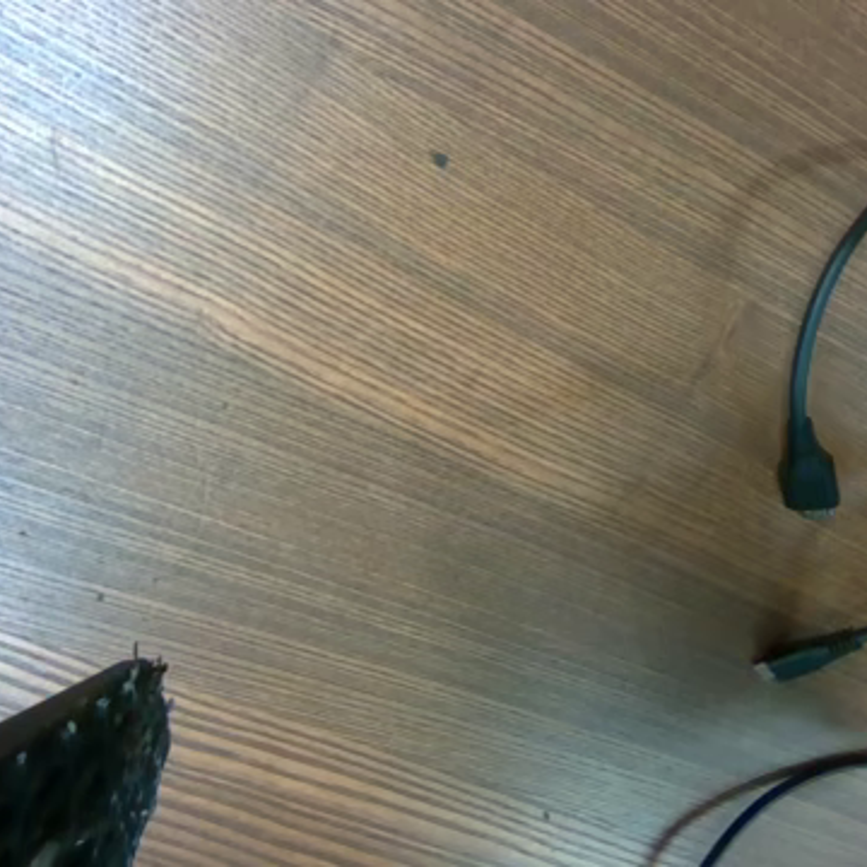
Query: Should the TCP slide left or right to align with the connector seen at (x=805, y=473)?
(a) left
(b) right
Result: (b) right
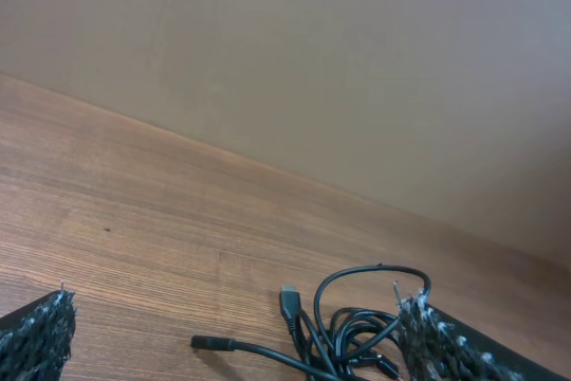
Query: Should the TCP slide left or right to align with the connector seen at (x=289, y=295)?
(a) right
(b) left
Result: (a) right
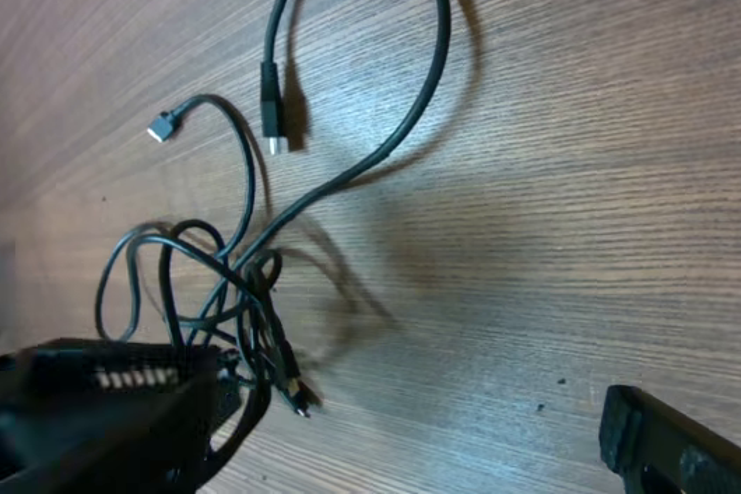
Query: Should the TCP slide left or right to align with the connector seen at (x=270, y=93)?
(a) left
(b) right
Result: (a) left
